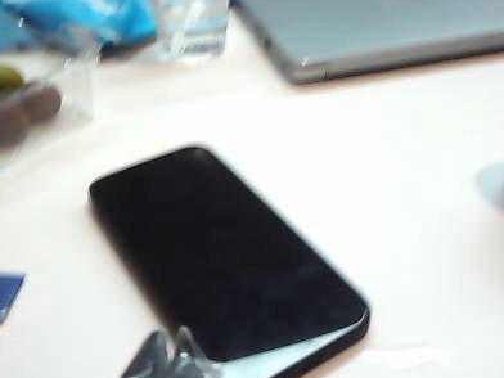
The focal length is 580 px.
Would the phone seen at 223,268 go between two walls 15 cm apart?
Yes.

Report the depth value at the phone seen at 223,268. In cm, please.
28.4 cm.

